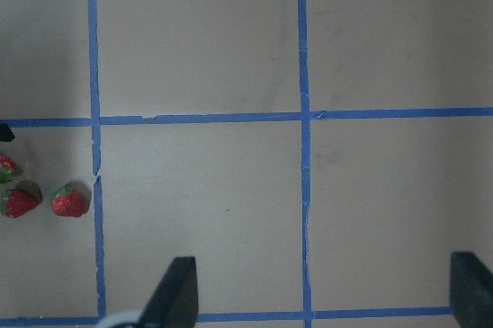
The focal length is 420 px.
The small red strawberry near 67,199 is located 40 cm from the end effector's fingertips.
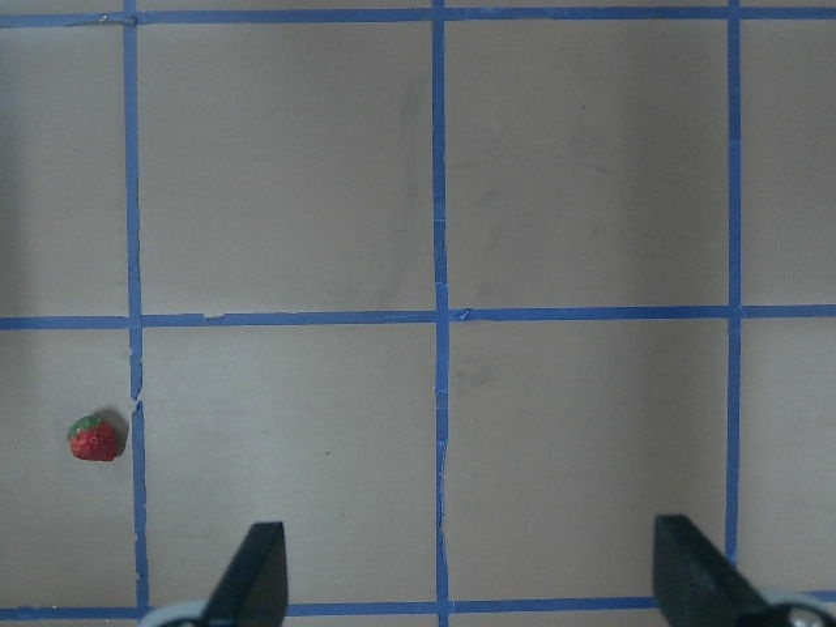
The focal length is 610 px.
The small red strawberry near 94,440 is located 40 cm from the end effector's fingertips.
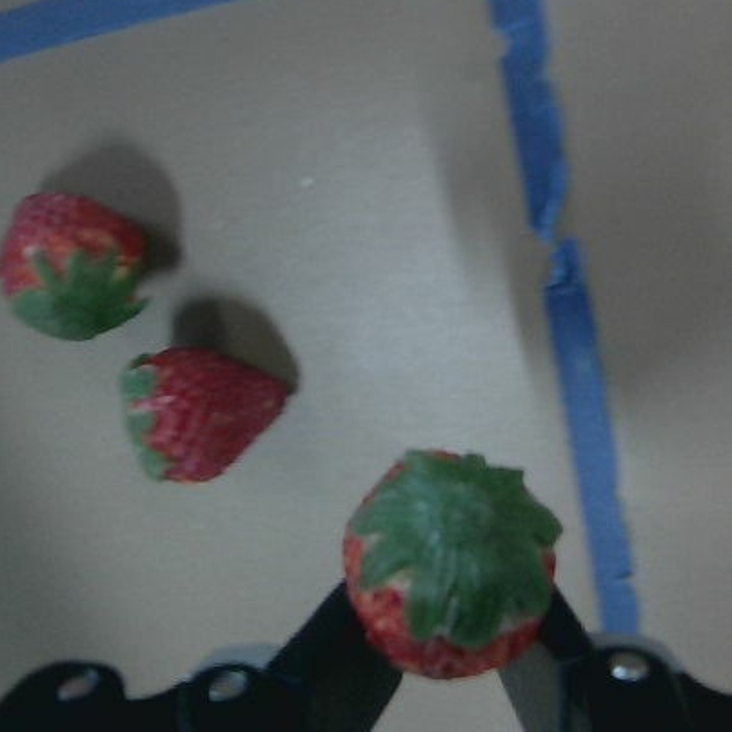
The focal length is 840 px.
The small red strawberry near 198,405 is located 7 cm from the end effector's fingertips.
